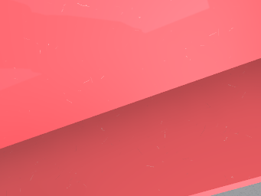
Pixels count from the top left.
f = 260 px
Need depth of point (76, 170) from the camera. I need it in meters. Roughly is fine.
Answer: 0.12 m
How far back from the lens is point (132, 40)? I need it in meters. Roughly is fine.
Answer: 0.13 m
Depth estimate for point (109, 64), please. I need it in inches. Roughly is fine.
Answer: 5 in
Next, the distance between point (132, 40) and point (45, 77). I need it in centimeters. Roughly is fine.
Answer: 5 cm
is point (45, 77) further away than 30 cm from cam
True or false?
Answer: false
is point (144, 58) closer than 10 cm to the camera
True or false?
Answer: false
